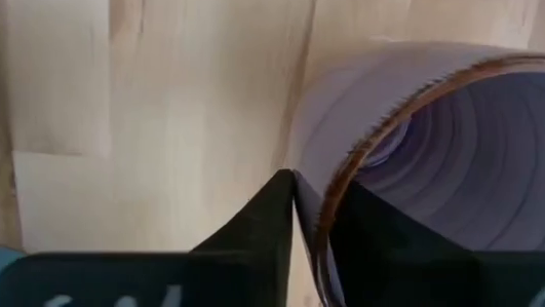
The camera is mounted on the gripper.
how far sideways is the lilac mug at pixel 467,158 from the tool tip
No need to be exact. right 7 cm
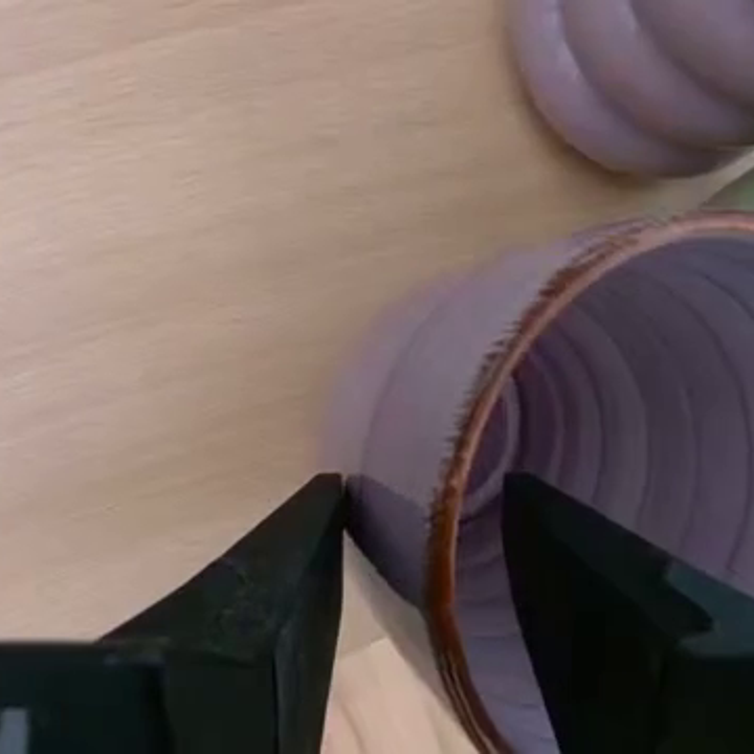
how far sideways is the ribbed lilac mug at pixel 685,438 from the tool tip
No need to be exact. right 5 cm
